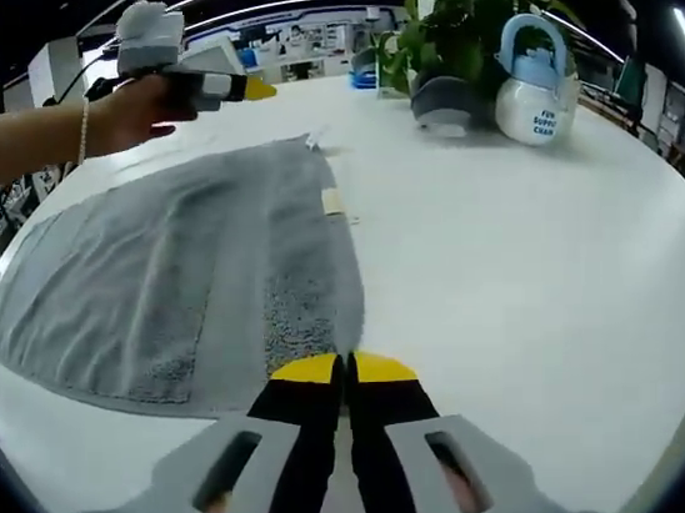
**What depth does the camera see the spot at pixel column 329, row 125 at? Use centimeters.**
About 36.9 centimeters.

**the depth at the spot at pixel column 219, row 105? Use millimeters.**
About 228 millimeters from the camera.

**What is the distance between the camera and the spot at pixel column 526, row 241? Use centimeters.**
Close to 17.1 centimeters.

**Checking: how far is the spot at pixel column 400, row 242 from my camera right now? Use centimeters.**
Maybe 18.1 centimeters.

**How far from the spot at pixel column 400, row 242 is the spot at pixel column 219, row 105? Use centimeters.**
About 23.5 centimeters apart.

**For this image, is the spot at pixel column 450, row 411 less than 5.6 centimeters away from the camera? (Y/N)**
N

